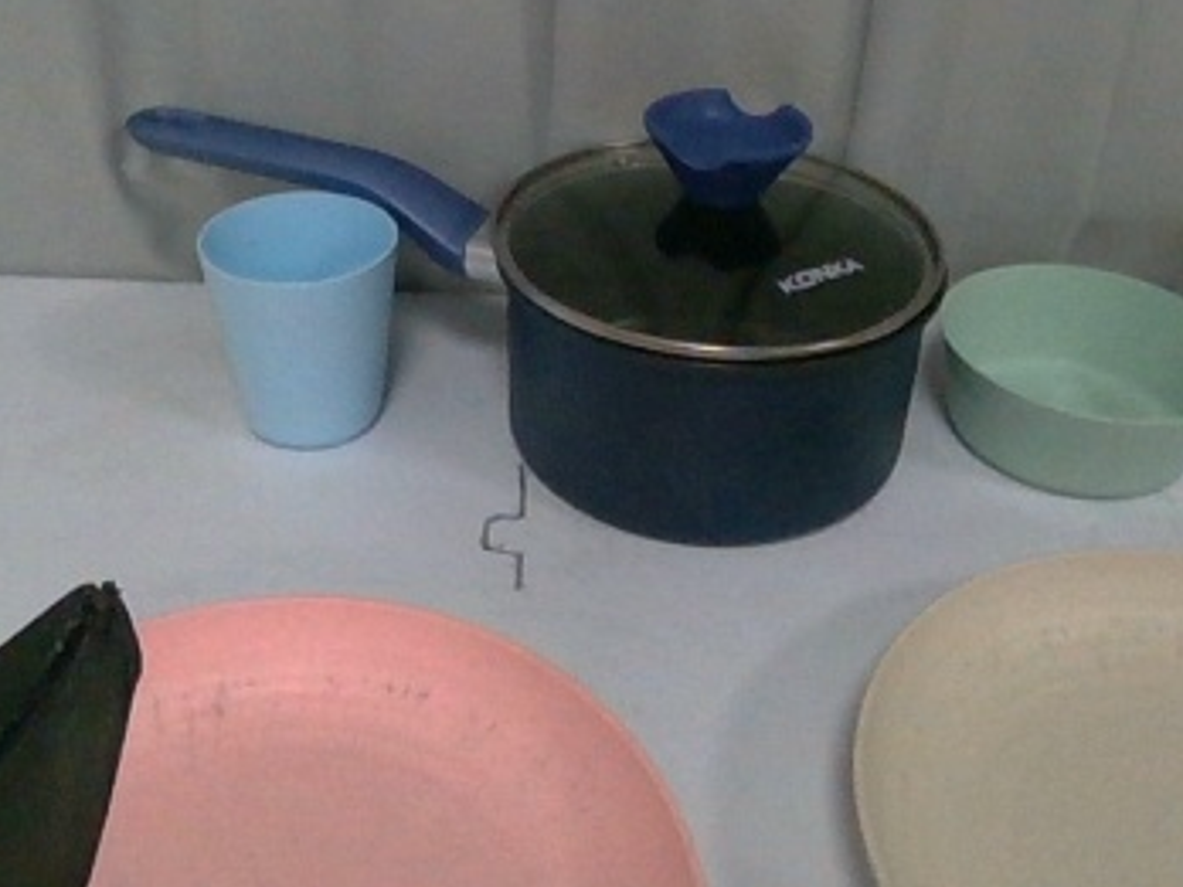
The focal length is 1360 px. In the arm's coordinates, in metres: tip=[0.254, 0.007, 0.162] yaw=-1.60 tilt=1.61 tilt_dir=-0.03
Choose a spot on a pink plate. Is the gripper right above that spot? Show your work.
Pink plate: at (368, 868)
Where the gripper would land: below the picture
Offset right in the picture ≈ -0.046 m
Offset up in the picture ≈ 0.180 m
Picture right, in the arm's axes = (cos(yaw), sin(yaw)) = (cos(-1.60), sin(-1.60)) = (-0.029, -1.000)
Picture up, in the arm's axes = (-sin(yaw), cos(yaw)) = (1.000, -0.029)
Move = offset right * picture right + offset up * picture up = -0.046 * (-0.029, -1.000) + 0.180 * (1.000, -0.029) = (0.181, 0.041) m
Target = tip + move = (0.254, 0.007) + (0.181, 0.041) = (0.435, 0.048) m
Length of the move = sqrt(0.181^2 + 0.041^2) = 0.186 m
Lined up (within 0.02 m)? 0.186 >= 0.02, so no
